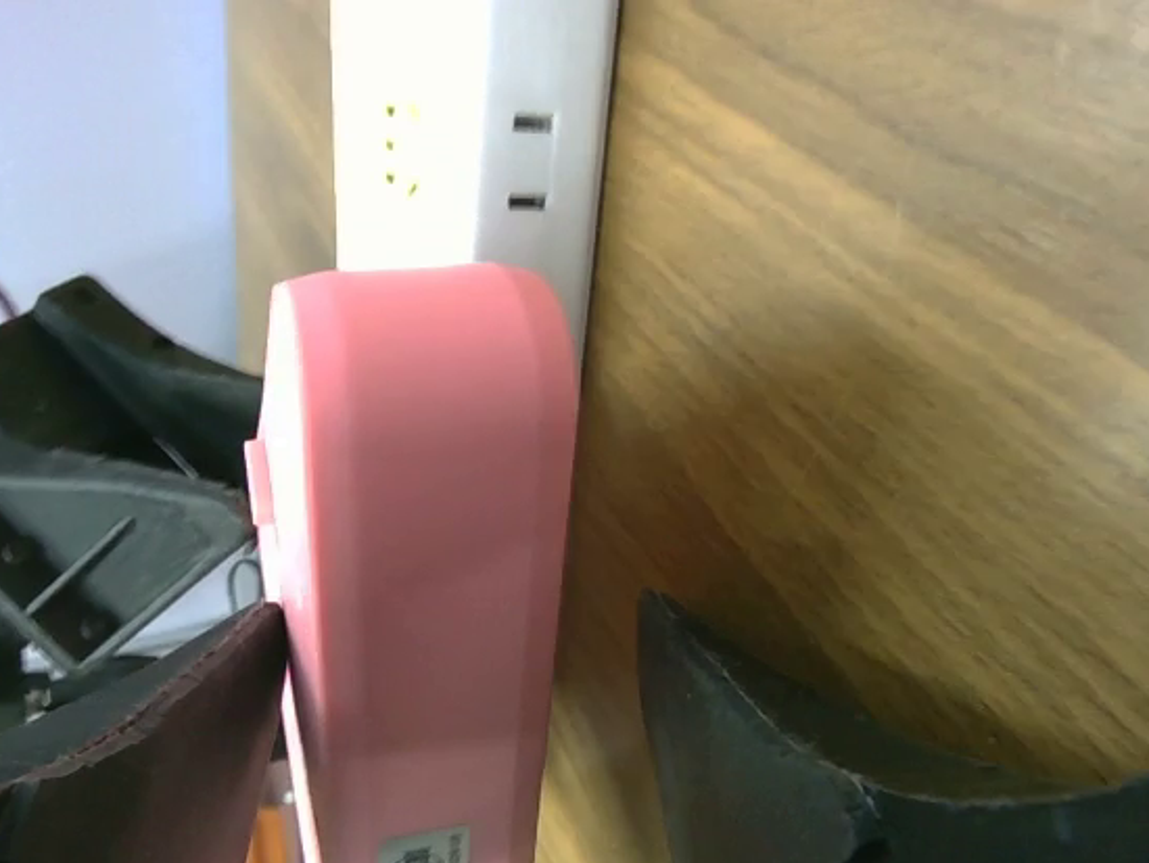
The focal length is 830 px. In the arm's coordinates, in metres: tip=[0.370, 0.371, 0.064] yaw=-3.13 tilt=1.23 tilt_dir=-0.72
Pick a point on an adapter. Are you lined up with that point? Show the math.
Adapter: at (425, 586)
Going straight down, the gripper lands at: (608, 590)
Offset right in the picture ≈ 0.048 m (measured parallel to the ground, though from here the point appears left of the landing spot)
Offset up in the picture ≈ 0.021 m
Picture right, in the arm's axes = (cos(yaw), sin(yaw)) = (cos(-3.13), sin(-3.13)) = (-1.000, -0.012)
Picture up, in the arm's axes = (-sin(yaw), cos(yaw)) = (0.012, -1.000)
Move = offset right · picture right + offset up · picture up = 0.048 · (-1.000, -0.012) + 0.021 · (0.012, -1.000) = (-0.048, -0.022) m
New position = tip + move = (0.370, 0.371) + (-0.048, -0.022) = (0.322, 0.349) m
Distance to move = √((-0.048)² + (-0.022)²) = 0.053 m
Lined up (within 0.02 m)? 0.053 ≥ 0.02, so no
